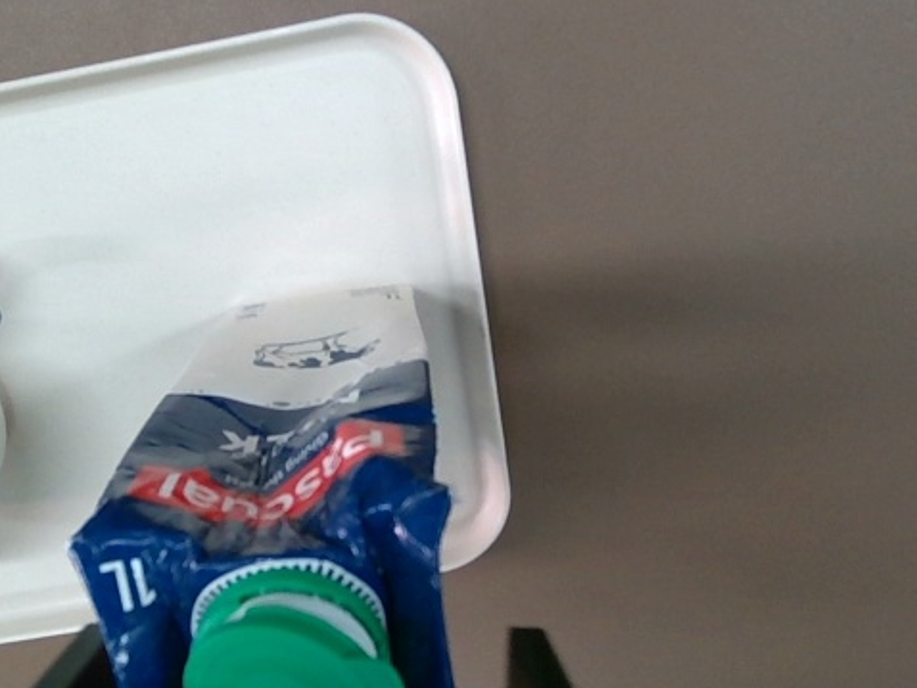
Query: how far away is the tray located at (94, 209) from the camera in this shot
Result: 28.2 cm.
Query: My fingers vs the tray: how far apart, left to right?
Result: 9.3 cm left.
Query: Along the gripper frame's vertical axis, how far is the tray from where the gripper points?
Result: 11.2 cm up.
